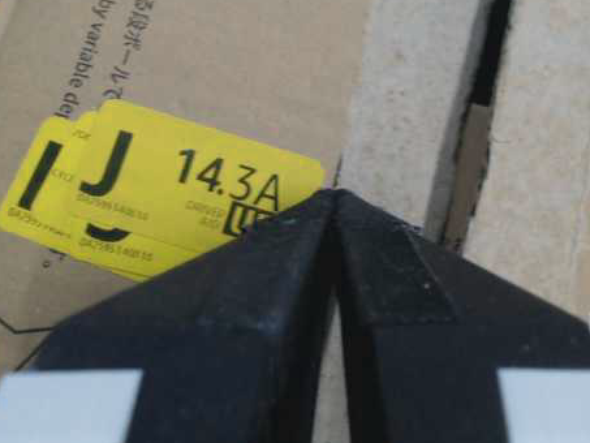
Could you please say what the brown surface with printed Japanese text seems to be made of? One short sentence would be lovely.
It seems to be made of cardboard.
If I'm looking through this camera, how far away is the yellow rectangular sticker at (160,192)? Answer in m.
0.152 m
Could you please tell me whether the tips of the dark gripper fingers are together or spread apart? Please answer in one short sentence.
The tips of the gripper fingers are together.
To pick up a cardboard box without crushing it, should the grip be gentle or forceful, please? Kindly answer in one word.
Gentle.
Tell me if pixel (249,22) is beyond 0.1 m from the camera. Reply YES or NO.
YES
Distance from pixel (331,54) to the yellow rectangular sticker at (160,192)? Answer in m.
0.042 m
